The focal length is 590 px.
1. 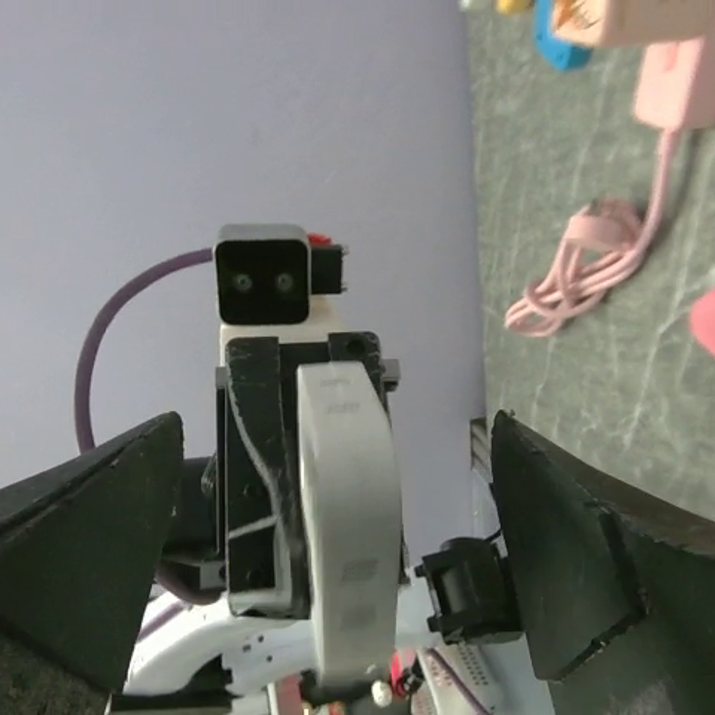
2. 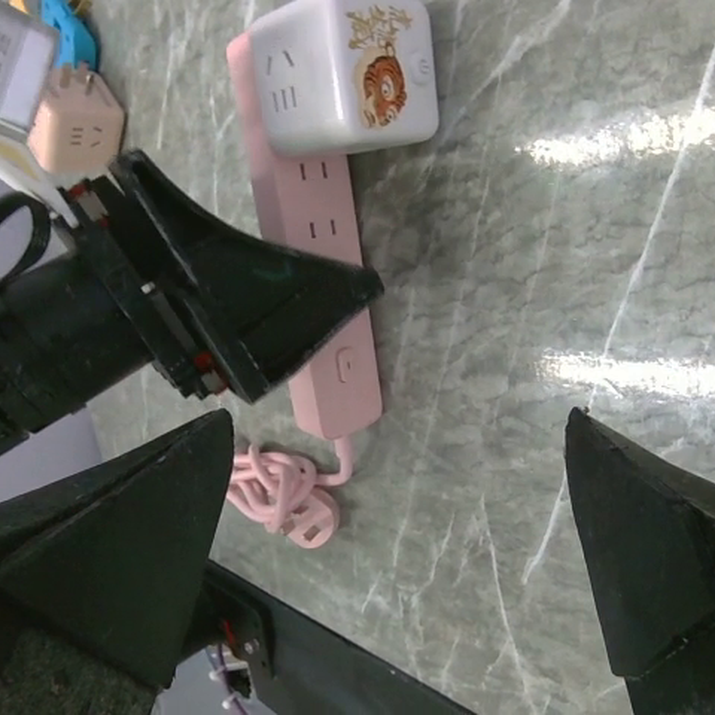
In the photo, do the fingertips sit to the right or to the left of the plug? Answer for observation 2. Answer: Right
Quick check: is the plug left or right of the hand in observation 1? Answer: Right
